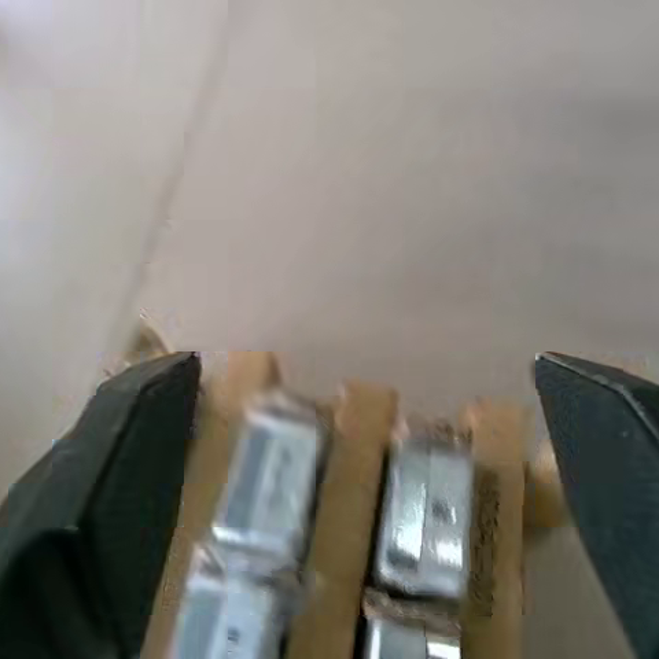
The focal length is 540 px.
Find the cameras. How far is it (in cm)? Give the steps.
Pixel: (268, 467)
Opposite edges: (254, 559), (287, 397)
Size in the image = sqrt((287 - 254)^2 + (559 - 397)^2) = 165 px
Physical size: about 4.6 cm
Depth = focal length * physical size / size in the image = 540 * 4.6 / 165 = 15.1 cm
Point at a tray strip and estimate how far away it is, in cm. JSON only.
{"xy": [342, 549], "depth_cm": 15.3}
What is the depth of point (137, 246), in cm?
24.8
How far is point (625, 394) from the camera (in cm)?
7.3
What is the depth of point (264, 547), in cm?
14.2
